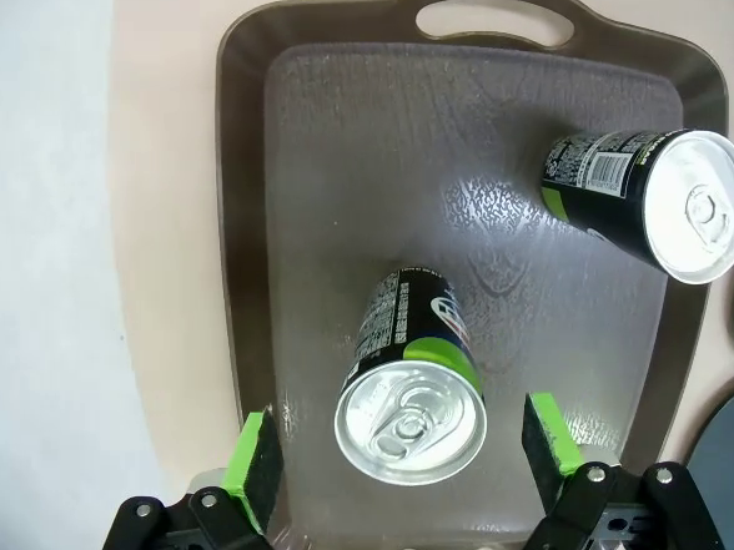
Input: What's the depth to point (714, 420)? [inches]
Output: 10.5
Input: What's the spatial distance between point (19, 170) and point (405, 452)? [inches]
Output: 12.5
Input: Figure out whether point (612, 482) or point (207, 276) is nearer the camera.
Output: point (612, 482)
Input: What's the depth to point (509, 238)? [inches]
Output: 9.6
